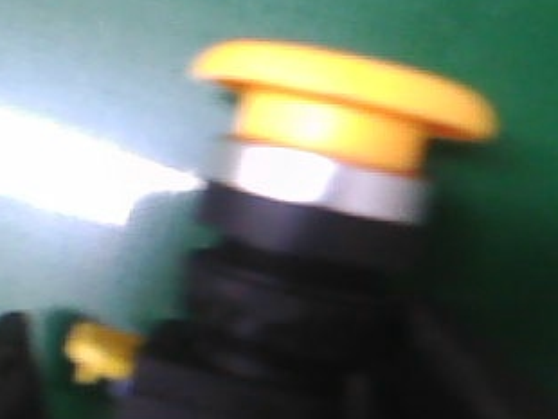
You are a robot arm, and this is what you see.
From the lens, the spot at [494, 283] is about 13.5 cm away.
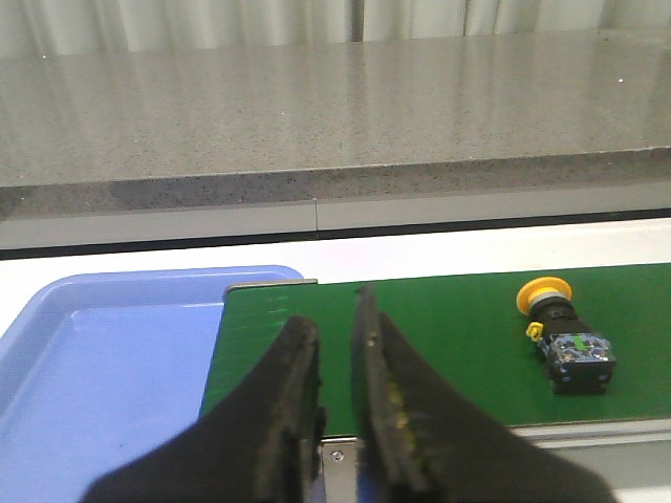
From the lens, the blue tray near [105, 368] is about 45.6 cm away.
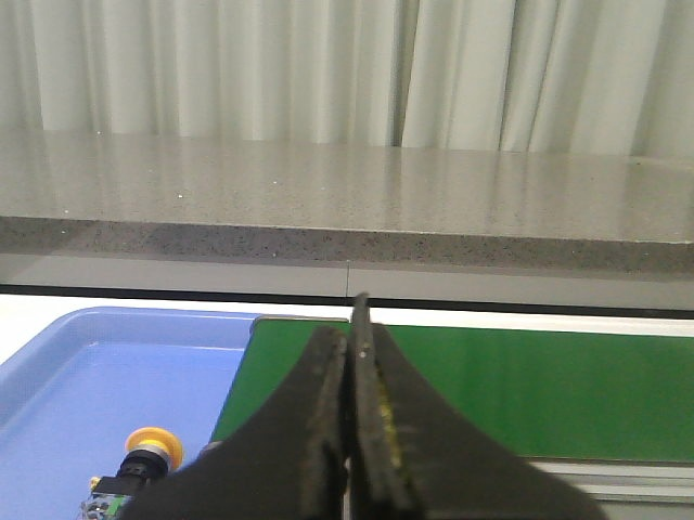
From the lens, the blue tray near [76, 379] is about 46.8 cm away.
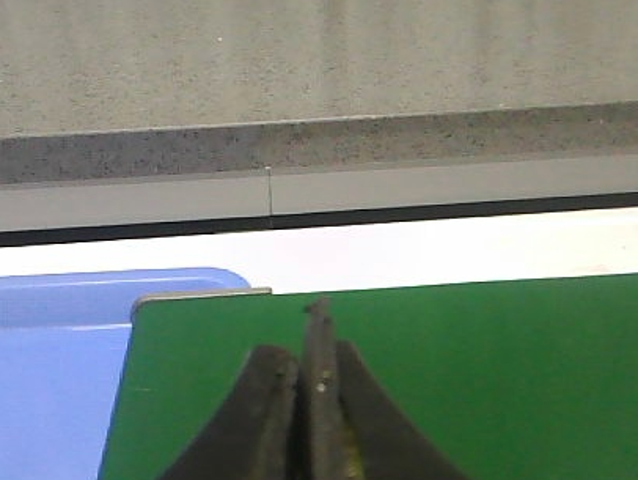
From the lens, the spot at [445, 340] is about 40.1 cm away.
